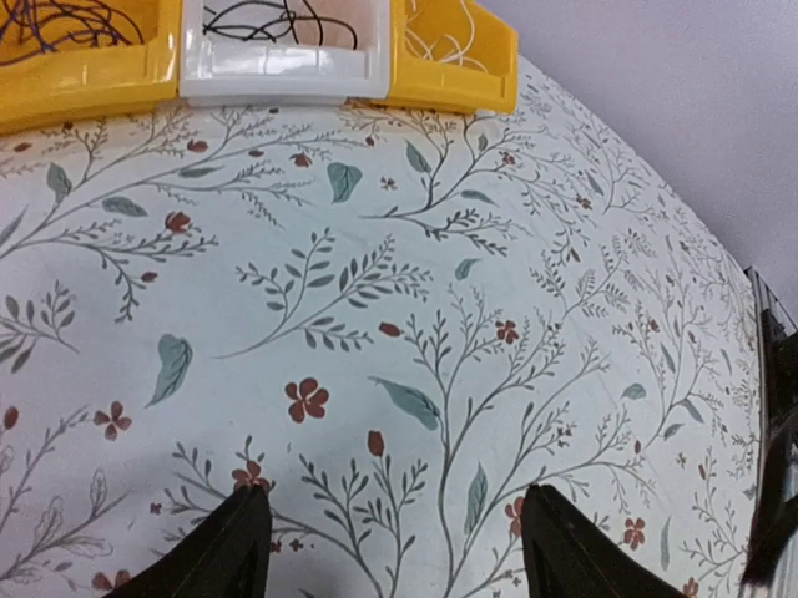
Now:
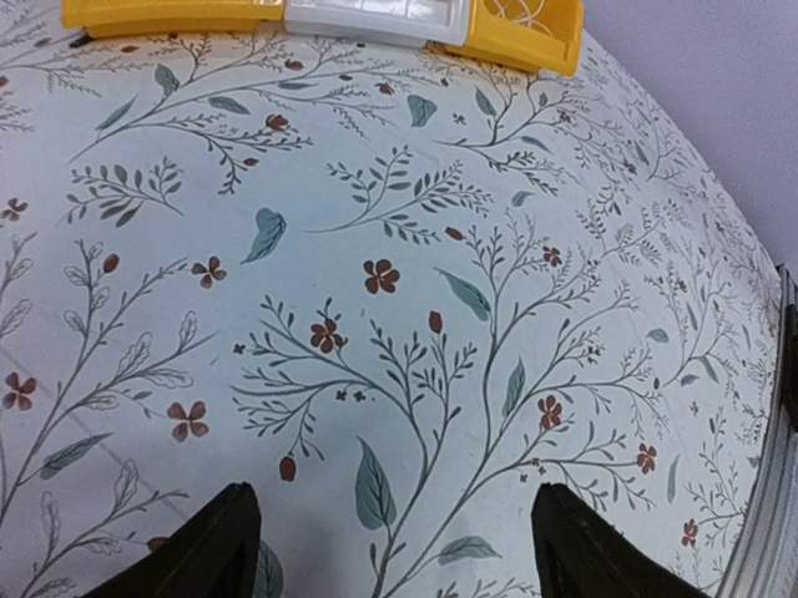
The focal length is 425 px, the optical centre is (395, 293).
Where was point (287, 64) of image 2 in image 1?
[190, 146]
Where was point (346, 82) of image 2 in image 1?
[256, 159]
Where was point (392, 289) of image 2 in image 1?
[321, 413]
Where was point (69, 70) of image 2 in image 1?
out of view
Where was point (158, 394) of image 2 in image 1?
[79, 564]
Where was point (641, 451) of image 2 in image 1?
[628, 527]
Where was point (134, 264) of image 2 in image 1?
[34, 417]
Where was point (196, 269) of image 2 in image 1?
[98, 419]
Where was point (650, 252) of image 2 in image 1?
[615, 297]
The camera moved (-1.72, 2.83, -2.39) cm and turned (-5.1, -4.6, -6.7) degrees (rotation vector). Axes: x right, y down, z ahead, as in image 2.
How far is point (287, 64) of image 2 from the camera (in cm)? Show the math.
Match in image 1: (190, 146)
Lens distortion: too large to triangulate
Depth by eye ≈ 21.4 cm
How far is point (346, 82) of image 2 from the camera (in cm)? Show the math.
Match in image 1: (256, 159)
Lens distortion: too large to triangulate
Depth by eye ≈ 22.4 cm
